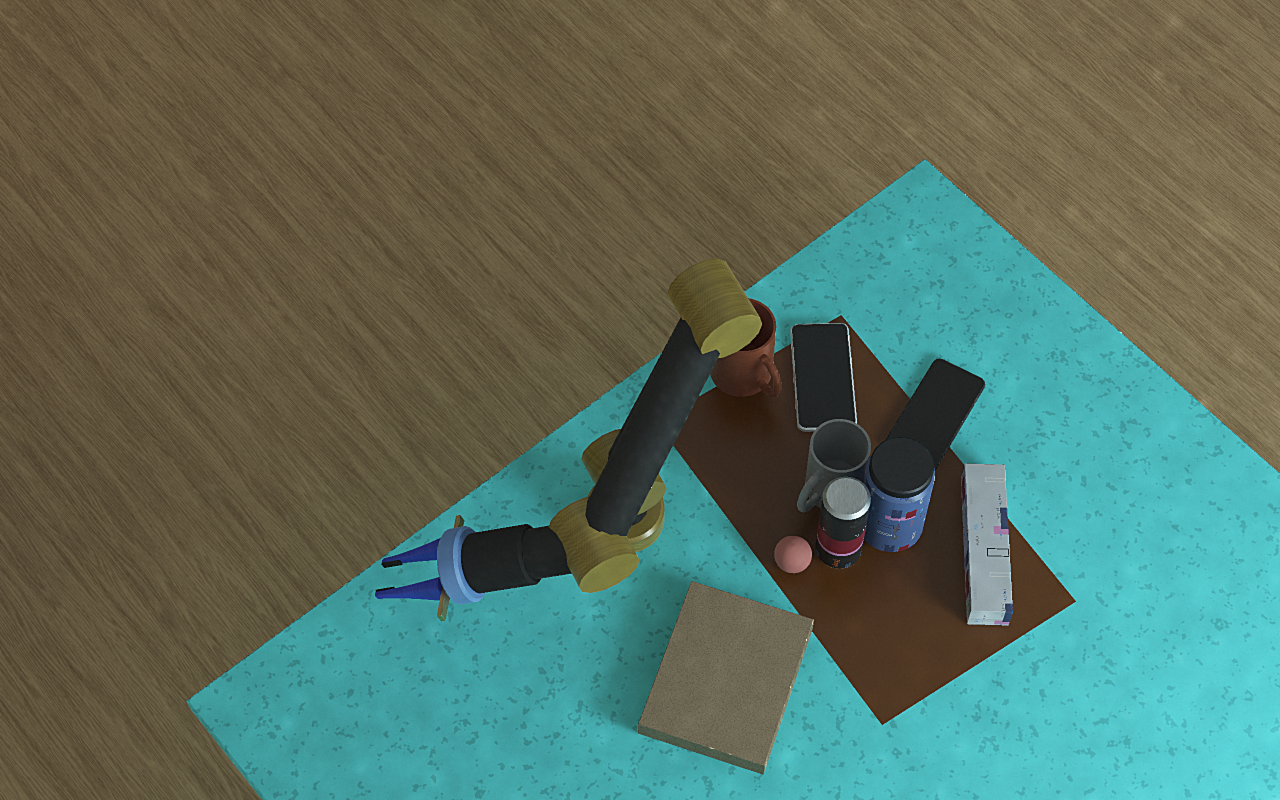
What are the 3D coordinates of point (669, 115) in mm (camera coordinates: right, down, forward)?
(49, -468, 3518)

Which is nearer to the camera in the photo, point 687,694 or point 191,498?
point 687,694

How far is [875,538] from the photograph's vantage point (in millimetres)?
2435

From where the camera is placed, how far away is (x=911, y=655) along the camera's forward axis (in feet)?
7.86

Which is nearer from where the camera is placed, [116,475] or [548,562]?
[548,562]

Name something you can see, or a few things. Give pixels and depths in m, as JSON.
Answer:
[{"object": "phone", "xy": [822, 374], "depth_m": 2.567}, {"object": "mug", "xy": [833, 458], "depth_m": 2.510}]

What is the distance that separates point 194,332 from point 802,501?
4.185ft

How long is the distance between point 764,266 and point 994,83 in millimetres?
531

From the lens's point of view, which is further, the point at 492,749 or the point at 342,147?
the point at 342,147

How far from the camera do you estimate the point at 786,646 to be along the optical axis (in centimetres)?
237.0

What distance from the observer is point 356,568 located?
10.229ft

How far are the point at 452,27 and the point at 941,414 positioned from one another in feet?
4.67

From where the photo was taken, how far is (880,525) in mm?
2403

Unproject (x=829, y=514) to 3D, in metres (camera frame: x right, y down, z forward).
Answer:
(0.208, 0.125, 2.343)

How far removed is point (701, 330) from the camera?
2136 millimetres

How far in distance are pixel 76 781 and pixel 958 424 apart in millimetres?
1332

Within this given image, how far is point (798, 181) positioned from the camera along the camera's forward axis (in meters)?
3.45

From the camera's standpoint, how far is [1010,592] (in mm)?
2392
